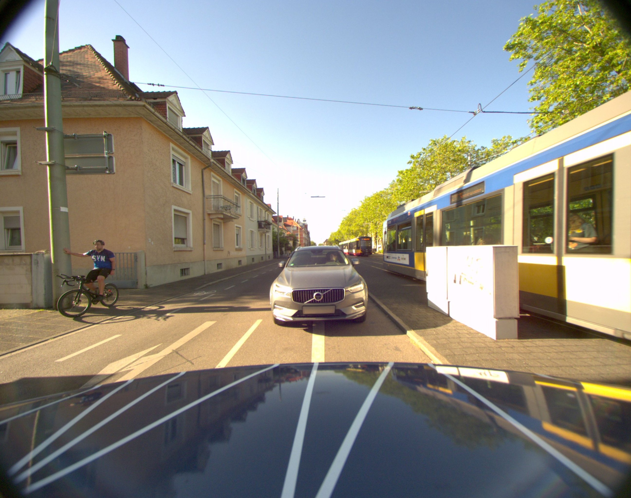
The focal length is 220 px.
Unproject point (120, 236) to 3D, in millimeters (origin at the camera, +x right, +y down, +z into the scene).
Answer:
(-8169, -629, 9222)

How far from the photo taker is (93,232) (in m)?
9.23

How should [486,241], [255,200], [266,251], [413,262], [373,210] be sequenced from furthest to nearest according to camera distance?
[373,210] → [266,251] → [255,200] → [413,262] → [486,241]

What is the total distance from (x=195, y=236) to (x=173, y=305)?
6715 mm

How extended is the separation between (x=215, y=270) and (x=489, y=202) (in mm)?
15330

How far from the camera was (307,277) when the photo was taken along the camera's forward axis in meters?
4.77

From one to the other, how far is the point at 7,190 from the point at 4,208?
0.78 m

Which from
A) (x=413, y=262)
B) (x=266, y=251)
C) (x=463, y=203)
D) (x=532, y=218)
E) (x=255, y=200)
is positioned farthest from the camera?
(x=266, y=251)

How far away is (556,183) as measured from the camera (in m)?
3.33

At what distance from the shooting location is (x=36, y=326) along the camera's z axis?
509 cm

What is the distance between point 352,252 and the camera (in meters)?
44.2

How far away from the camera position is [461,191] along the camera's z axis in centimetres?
589

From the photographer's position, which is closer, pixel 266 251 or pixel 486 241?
pixel 486 241

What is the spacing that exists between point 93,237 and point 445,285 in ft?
42.3

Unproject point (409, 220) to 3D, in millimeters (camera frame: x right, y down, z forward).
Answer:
(3623, -1216, 8671)

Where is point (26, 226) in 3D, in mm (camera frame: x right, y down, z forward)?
(-12078, -1063, 9225)

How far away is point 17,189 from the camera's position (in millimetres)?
9193

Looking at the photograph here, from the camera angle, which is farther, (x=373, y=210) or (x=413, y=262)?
(x=373, y=210)

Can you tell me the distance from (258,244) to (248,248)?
3982 mm

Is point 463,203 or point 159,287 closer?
point 463,203

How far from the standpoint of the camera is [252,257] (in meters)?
23.8

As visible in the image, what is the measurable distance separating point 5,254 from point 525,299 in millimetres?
17351

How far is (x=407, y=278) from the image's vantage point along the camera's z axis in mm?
8986
